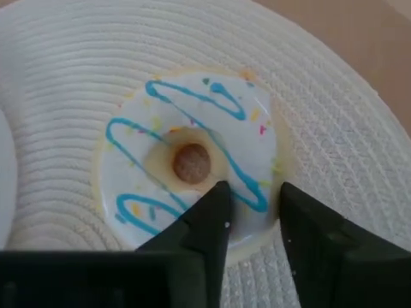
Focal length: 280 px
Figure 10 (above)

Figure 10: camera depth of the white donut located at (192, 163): 11 cm
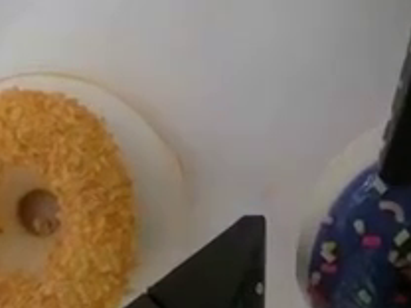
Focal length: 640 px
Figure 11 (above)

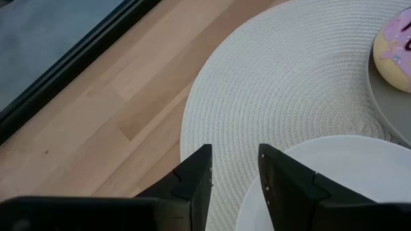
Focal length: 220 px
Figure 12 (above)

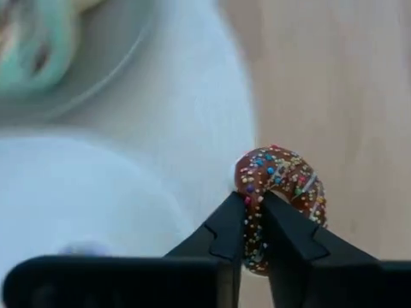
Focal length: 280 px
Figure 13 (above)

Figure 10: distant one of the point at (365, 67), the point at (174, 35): the point at (174, 35)
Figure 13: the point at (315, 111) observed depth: 17 cm
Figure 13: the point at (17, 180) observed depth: 16 cm
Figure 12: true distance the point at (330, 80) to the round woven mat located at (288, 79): 4 cm
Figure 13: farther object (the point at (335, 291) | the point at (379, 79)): the point at (379, 79)
